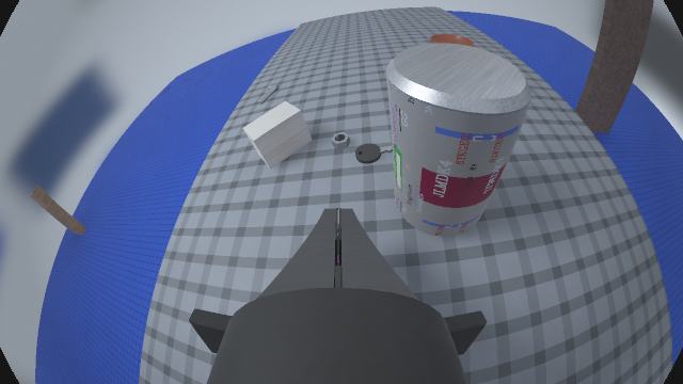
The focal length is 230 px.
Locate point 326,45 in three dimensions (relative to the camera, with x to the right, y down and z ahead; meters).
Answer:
(-0.035, -0.336, 0.461)

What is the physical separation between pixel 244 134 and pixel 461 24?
24.41 inches

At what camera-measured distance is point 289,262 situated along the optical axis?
85mm

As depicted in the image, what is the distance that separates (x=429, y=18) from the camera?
51.4cm

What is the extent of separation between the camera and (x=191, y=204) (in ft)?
0.762

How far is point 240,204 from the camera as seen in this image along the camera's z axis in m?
0.215

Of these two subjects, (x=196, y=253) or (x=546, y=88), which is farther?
(x=546, y=88)

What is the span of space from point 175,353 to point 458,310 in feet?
0.743

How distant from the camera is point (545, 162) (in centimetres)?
16.9

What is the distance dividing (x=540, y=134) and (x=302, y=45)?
0.544 meters

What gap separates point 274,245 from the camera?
0.589 ft

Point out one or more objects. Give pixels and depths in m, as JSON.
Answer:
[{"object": "nut", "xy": [340, 137], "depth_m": 0.235}, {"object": "hex key", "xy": [269, 94], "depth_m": 0.342}, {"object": "bowl", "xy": [450, 40], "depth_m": 0.356}, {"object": "can", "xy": [451, 131], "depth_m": 0.084}, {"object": "block", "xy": [279, 133], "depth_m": 0.218}]

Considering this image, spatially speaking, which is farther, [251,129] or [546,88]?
[546,88]

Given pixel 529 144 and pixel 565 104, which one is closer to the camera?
pixel 529 144

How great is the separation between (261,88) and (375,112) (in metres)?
0.239

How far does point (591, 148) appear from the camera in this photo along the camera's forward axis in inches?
6.33

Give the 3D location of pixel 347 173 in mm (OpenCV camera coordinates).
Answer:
(5, -17, 210)

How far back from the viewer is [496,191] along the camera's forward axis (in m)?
0.166
